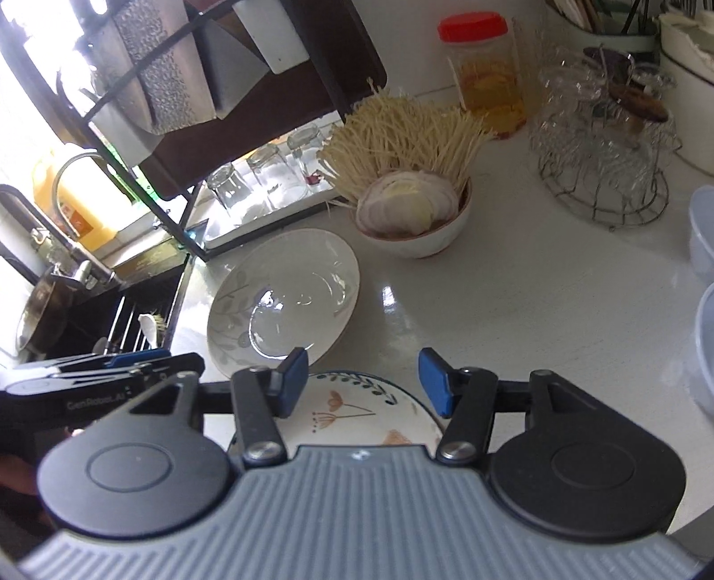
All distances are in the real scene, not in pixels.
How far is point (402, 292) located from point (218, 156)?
334 mm

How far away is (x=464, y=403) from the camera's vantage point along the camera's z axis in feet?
0.245

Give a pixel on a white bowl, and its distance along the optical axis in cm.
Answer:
[421, 240], 26.8 cm

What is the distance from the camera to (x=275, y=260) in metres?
0.387

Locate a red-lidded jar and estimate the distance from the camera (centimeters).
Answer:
[486, 71], 34.5 centimeters

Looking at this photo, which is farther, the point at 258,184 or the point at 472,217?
the point at 258,184

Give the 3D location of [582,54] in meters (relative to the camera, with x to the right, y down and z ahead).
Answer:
(0.248, -0.248, 0.247)

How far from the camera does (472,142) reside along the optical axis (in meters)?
0.275

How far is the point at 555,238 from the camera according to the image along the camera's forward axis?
29.0 cm

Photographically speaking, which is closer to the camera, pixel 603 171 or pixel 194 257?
pixel 603 171

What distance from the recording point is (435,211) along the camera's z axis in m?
0.261

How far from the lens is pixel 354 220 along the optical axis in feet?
1.003

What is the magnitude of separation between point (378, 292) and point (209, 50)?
320 mm

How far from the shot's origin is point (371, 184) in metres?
0.269

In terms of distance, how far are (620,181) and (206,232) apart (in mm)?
550

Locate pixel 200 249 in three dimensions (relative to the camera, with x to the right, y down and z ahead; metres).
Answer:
(-0.249, -0.038, 0.465)

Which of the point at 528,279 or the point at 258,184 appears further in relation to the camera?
the point at 258,184

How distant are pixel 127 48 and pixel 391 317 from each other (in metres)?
0.409

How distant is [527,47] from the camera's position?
12.61 inches
